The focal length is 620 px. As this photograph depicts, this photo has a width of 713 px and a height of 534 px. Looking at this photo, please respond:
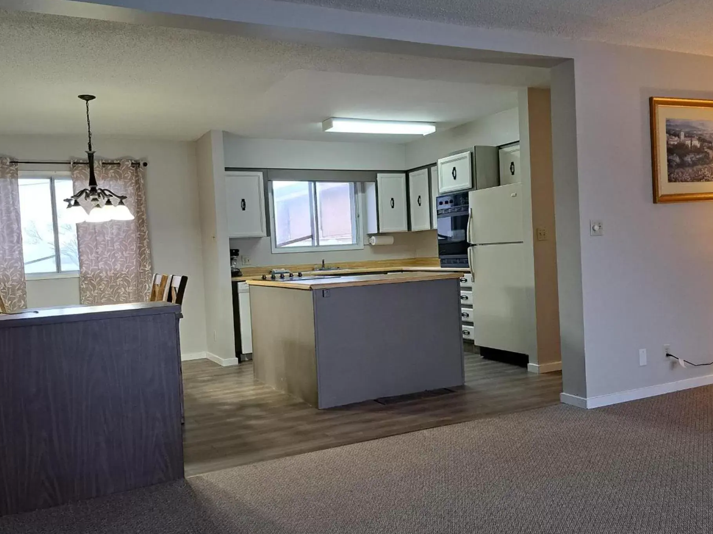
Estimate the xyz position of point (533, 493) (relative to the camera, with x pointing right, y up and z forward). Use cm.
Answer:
(78, -101, 274)

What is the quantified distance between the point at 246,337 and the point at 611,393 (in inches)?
152

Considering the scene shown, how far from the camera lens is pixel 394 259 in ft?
26.9

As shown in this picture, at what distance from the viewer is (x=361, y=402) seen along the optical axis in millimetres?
4587

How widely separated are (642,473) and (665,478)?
104 millimetres

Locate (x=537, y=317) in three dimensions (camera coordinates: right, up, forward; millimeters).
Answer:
(1552, -433, 5384)

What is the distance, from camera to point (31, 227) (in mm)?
6317

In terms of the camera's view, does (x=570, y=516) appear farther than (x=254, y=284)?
No

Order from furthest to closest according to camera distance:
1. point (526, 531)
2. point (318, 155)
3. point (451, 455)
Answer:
point (318, 155), point (451, 455), point (526, 531)

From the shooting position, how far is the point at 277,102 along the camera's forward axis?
5.50m

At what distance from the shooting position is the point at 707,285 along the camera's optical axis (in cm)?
456

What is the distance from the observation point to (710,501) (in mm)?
2593

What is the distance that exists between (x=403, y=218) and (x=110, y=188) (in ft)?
11.6

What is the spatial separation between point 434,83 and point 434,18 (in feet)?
5.37

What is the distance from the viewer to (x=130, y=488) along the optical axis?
3.02 m

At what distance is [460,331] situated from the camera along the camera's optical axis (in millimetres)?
5017

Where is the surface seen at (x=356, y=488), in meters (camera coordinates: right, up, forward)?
(0.00, -1.04, 2.90)

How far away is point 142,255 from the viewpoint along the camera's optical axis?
6586 millimetres

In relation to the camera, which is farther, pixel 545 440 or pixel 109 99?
pixel 109 99

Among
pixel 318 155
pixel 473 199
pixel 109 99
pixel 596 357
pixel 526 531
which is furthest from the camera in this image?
pixel 318 155

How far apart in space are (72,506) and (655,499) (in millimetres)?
2603

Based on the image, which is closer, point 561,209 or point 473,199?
point 561,209

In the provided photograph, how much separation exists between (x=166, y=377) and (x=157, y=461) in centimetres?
42
